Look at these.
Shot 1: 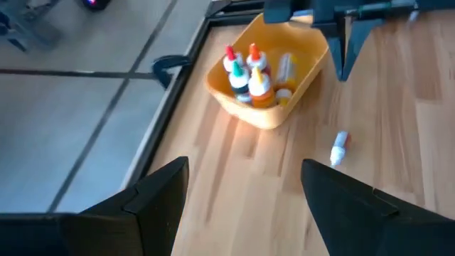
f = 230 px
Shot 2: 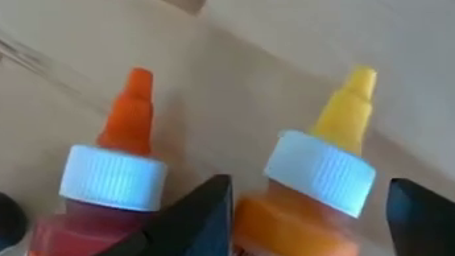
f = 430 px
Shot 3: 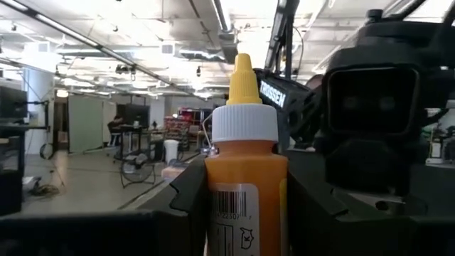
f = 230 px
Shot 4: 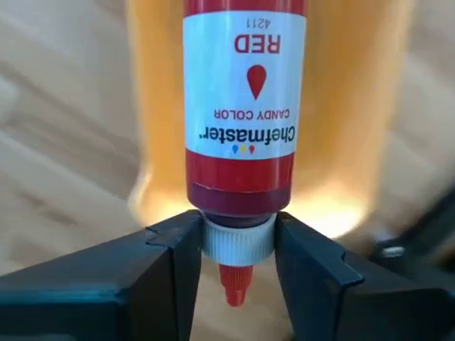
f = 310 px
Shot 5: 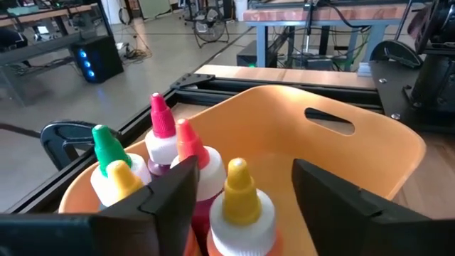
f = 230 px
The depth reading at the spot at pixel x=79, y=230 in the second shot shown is 4.5 in.
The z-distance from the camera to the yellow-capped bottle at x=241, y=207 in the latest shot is 3.3 in.
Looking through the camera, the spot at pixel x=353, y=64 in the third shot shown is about 5.1 in away.
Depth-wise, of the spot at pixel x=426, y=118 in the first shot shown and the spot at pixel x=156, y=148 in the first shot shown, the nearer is the spot at pixel x=426, y=118 in the first shot shown.
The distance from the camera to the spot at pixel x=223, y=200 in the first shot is 13.7 in.
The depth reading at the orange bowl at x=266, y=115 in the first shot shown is 12.9 in.
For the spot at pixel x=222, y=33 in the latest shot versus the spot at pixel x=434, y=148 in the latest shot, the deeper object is the spot at pixel x=222, y=33 in the latest shot.
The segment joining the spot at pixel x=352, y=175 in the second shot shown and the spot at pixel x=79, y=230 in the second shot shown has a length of 2.8 in.
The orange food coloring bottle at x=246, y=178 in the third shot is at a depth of 3.1 in.
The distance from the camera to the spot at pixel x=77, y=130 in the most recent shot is 11.0 in.
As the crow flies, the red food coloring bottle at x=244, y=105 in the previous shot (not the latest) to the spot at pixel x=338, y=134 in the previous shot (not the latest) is 6.9 in.
